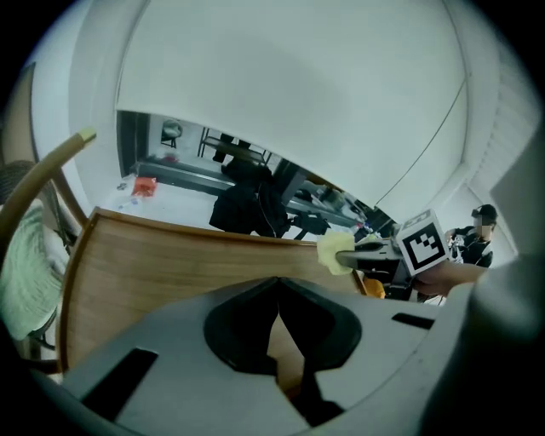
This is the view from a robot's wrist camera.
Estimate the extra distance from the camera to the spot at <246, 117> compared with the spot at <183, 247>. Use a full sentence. The extra depth of the spot at <246, 117> over the spot at <183, 247> is 19.3 cm.
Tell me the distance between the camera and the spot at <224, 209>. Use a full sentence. The spot at <224, 209> is at a depth of 57.4 cm.
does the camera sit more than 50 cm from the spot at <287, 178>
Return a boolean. true
